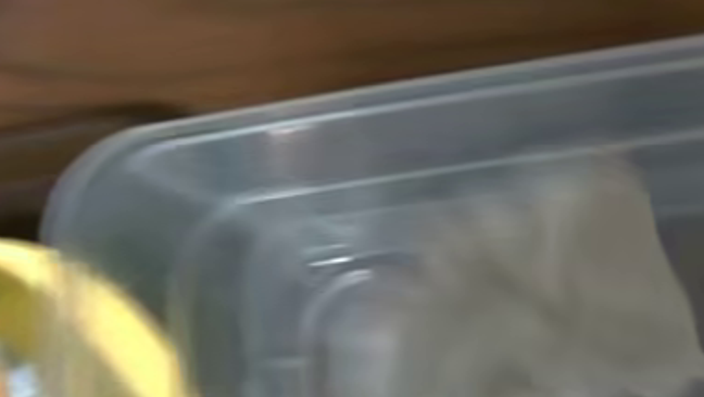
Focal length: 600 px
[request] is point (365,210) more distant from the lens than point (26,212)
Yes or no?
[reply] No.
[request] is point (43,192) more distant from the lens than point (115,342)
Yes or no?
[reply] Yes.
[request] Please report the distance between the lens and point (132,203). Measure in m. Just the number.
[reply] 0.221
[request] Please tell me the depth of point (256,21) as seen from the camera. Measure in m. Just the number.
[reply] 0.246
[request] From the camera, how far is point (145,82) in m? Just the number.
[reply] 0.249
